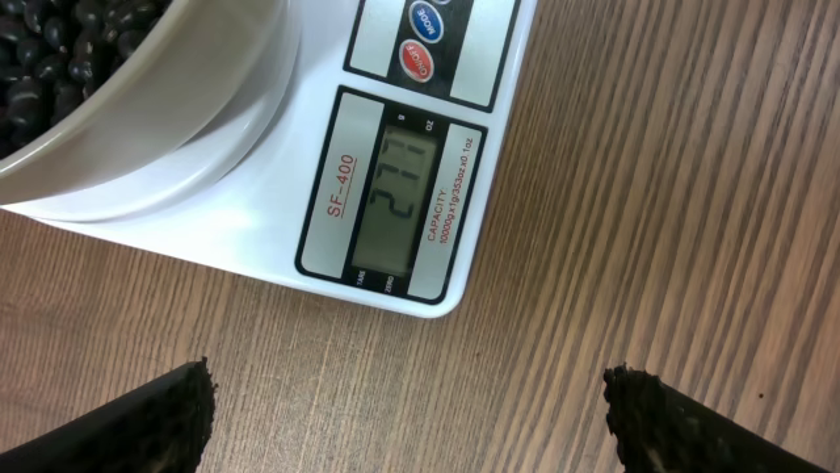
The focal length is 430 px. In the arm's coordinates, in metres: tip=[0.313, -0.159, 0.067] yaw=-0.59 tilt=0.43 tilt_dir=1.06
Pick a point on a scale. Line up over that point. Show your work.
Scale: at (462, 284)
Where the gripper would land: (424, 324)
Offset right in the image ~ 0.014 m
Offset up in the image ~ 0.014 m
Image right, in the arm's axes = (cos(yaw), sin(yaw)) = (cos(-0.59), sin(-0.59)) = (0.831, -0.556)
Image up, in the arm's axes = (-sin(yaw), cos(yaw)) = (0.556, 0.831)
Move = offset right * image right + offset up * image up = 0.014 * (0.831, -0.556) + 0.014 * (0.556, 0.831) = (0.019, 0.004) m
Goal = tip + move = (0.313, -0.159) + (0.019, 0.004) = (0.332, -0.155) m
Length of the move = sqrt(0.019**2 + 0.004**2) = 0.019 m
Lined up before the move (within 0.02 m)? 0.019 < 0.02, so yes
